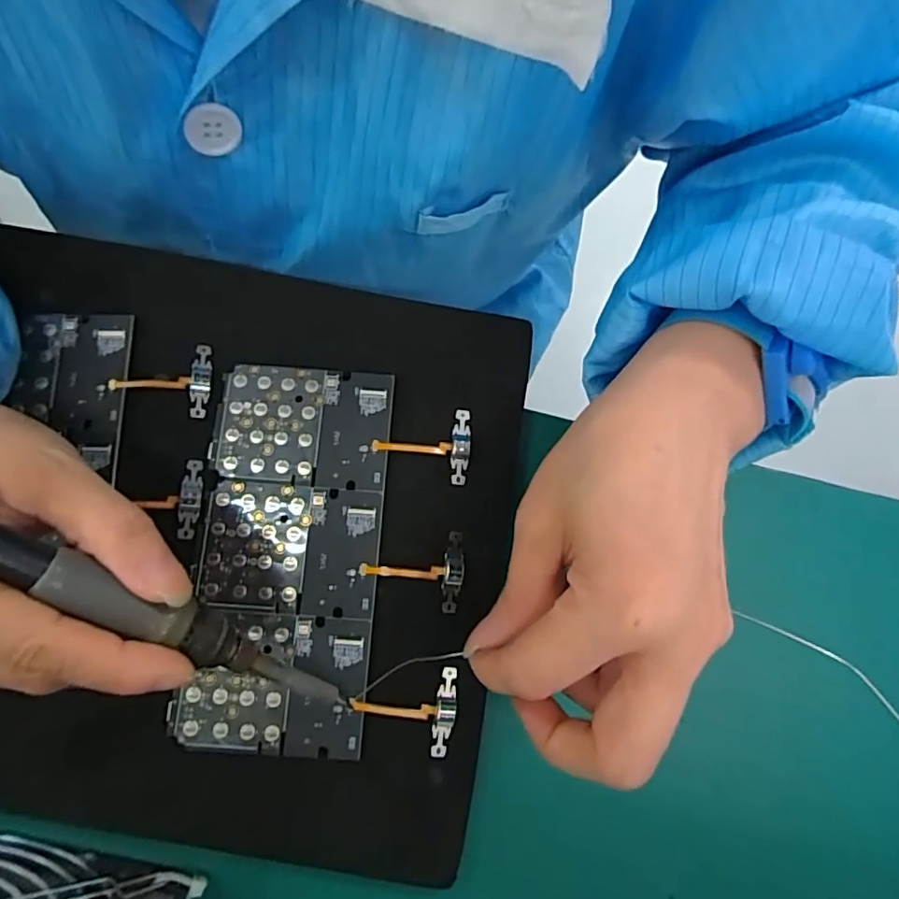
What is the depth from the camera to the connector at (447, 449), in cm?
26.4
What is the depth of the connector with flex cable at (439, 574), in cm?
25.1
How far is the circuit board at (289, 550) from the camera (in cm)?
25.0
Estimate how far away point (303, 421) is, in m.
0.261
